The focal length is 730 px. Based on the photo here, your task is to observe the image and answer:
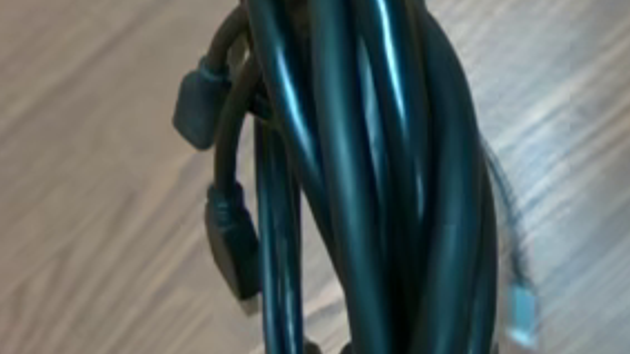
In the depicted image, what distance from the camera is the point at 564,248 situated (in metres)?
0.36

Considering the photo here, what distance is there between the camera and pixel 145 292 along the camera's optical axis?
428 mm

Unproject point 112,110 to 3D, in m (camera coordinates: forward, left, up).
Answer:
(0.460, 0.120, 0.041)

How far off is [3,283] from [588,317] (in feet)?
1.09

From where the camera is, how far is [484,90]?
387 millimetres

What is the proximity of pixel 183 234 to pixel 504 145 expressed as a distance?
0.613 ft

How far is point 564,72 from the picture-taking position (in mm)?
375

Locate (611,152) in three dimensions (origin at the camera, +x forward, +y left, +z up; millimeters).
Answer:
(359, -154, 12)

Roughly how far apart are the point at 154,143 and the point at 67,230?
7.1cm

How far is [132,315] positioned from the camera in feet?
1.40

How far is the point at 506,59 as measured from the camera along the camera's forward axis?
0.39m

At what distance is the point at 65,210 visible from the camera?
0.46 metres

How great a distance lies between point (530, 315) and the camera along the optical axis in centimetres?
35.7

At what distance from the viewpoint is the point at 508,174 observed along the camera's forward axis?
374 mm

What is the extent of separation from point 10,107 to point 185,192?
13.7 cm

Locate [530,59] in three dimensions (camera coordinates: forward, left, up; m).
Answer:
(0.382, -0.119, 0.065)

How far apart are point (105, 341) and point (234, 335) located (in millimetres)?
76
